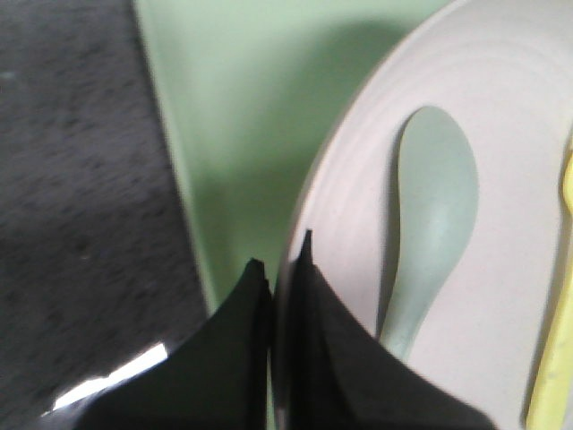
Estimate depth: the spot at pixel (320, 45). Give it in meters. Tell me briefly.
The camera depth at the spot at pixel (320, 45) is 0.216m.
Estimate depth: the spot at pixel (253, 218). Give it in meters. Tell me briefly.
The camera depth at the spot at pixel (253, 218) is 0.194m.
Estimate depth: the spot at pixel (414, 213). Give it in meters. Tell me briefly.
The camera depth at the spot at pixel (414, 213) is 0.172m.
Estimate depth: the spot at pixel (186, 294). Give it in meters. Tell me briefly.
The camera depth at the spot at pixel (186, 294) is 0.179m.
Estimate depth: the spot at pixel (173, 86). Give it in meters. Tell me briefly.
The camera depth at the spot at pixel (173, 86) is 0.182m.
